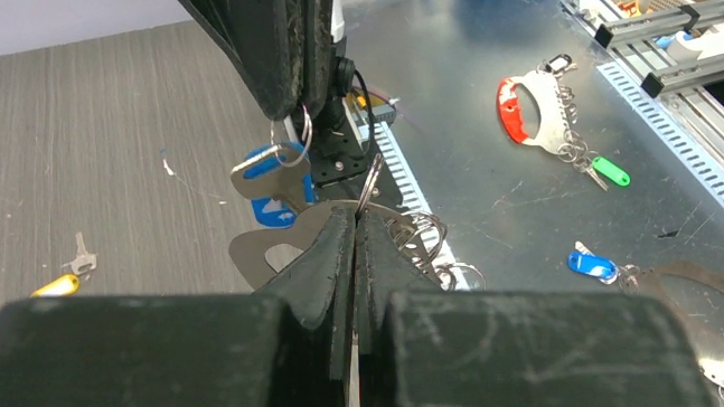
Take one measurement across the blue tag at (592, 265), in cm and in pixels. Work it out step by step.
Physical span ≈ 5.3 cm
Endpoints: (567, 259), (617, 272)
Apparent span = √((617 − 567)² + (272 − 259)²) = 52 px
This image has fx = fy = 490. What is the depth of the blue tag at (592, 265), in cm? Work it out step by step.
Distance = focal length × physical span / apparent span = 490 × 5.3 / 52 = 49.9 cm
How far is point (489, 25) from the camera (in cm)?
76.7
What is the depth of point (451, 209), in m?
0.562
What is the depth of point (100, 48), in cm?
72.0
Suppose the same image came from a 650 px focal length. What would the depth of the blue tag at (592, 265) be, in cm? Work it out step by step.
Distance = focal length × physical span / apparent span = 650 × 5.3 / 52 = 66.2 cm
